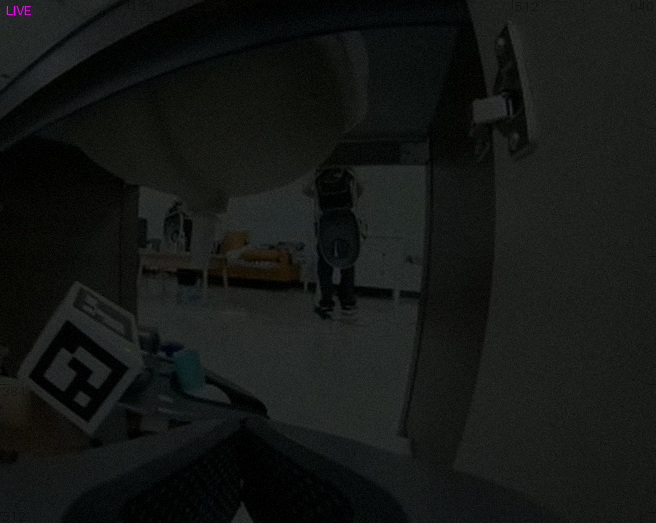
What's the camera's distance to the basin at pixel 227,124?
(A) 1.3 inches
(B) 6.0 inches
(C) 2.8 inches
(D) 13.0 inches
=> (D) 13.0 inches
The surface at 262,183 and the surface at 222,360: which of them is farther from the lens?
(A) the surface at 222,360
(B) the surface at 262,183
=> (A) the surface at 222,360
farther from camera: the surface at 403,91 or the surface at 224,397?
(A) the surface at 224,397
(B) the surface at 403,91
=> (B) the surface at 403,91
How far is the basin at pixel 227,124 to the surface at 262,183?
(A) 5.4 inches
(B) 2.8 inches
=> (A) 5.4 inches
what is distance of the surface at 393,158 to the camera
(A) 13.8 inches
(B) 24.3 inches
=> (B) 24.3 inches
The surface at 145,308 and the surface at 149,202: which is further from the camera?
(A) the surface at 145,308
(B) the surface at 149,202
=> (B) the surface at 149,202
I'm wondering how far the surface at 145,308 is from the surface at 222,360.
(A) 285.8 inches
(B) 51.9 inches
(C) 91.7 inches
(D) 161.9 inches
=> (B) 51.9 inches
